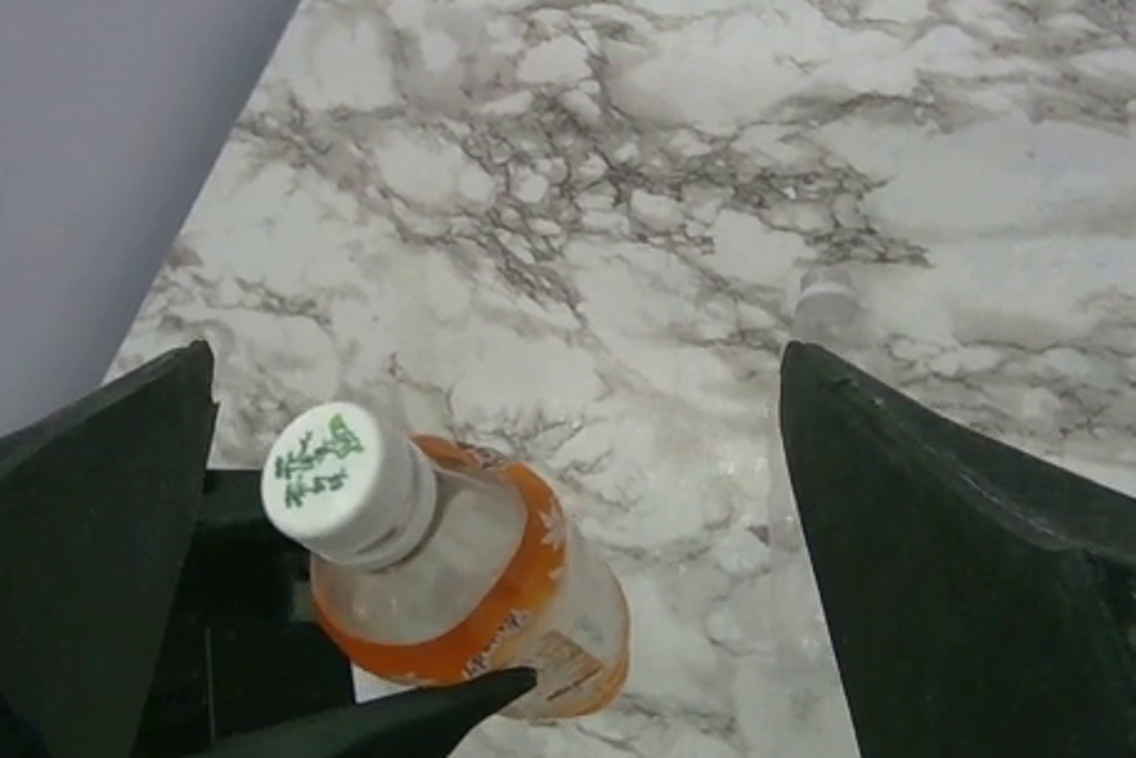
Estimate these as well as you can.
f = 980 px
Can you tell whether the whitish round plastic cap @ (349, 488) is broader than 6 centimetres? No.
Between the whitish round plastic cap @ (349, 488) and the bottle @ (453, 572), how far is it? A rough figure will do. Around 4 centimetres.
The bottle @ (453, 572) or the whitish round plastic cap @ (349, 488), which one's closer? The whitish round plastic cap.
